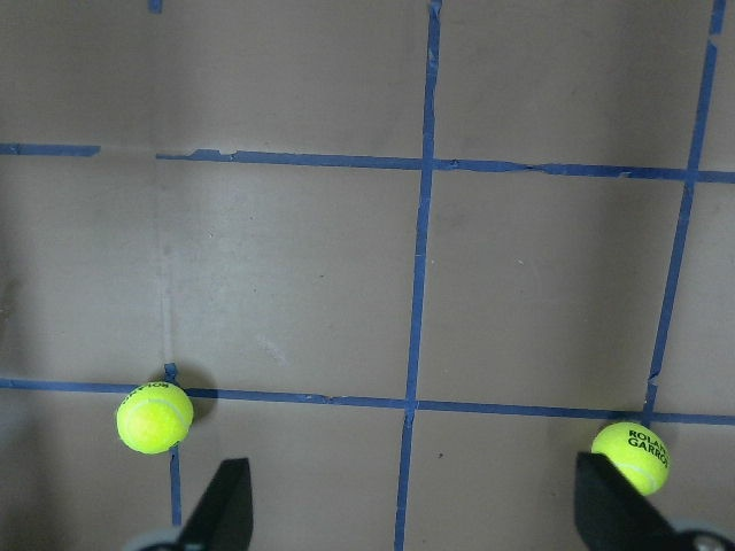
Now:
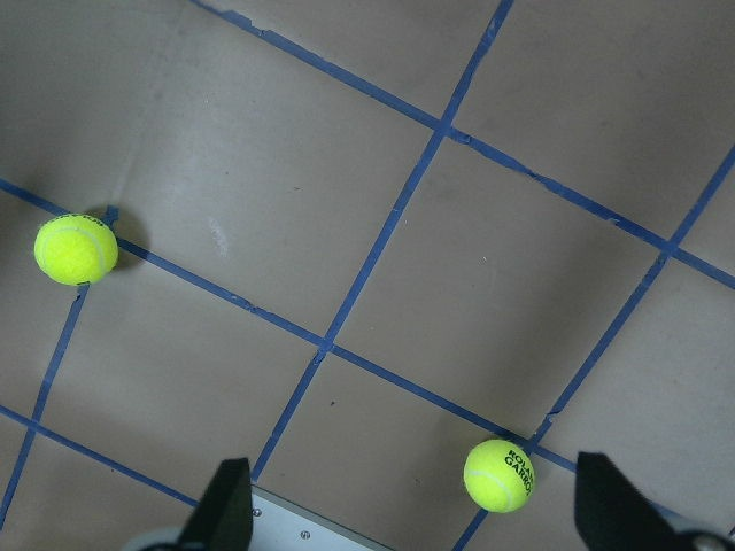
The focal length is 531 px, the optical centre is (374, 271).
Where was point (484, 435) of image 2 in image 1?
[596, 425]
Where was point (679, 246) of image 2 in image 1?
[698, 169]
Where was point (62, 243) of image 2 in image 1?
[142, 419]
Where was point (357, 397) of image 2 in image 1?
[461, 440]
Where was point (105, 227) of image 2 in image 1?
[171, 386]
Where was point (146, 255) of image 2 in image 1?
[216, 393]
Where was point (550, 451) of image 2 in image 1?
[669, 413]
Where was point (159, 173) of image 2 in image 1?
[196, 317]
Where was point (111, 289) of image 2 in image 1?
[199, 437]
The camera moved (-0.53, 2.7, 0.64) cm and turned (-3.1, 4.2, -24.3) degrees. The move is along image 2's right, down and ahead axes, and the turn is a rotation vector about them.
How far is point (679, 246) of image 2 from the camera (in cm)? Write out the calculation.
Match in image 1: (698, 169)
Lens distortion: small
Corrected for the turn = (698, 169) rotated by (3.1, -4.2, 24.3) degrees = (667, 275)
Shift in y = 275 - 246 = 29 px
Pixels from centre = 275 - 271 = 4 px
Depth = (focal length * move down - pixels from centre * move ahead) / shift = (531 * 2.7 - 4 * 0.64) / 29 = (1433.7 - 2.56) / 29 = 1431.14 / 29 = 49.3 cm
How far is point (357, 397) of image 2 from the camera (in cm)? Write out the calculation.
Match in image 1: (461, 440)
Lens distortion: small
Corrected for the turn = (461, 440) rotated by (3.1, -4.2, 24.3) degrees = (352, 421)
Shift in y = 421 - 397 = 24 px
Pixels from centre = 421 - 271 = 150 px
Depth = (focal length * move down - pixels from centre * move ahead) / shift = (531 * 2.7 - 150 * 0.64) / 24 = (1433.7 - 96) / 24 = 1337.7 / 24 = 55.7 cm
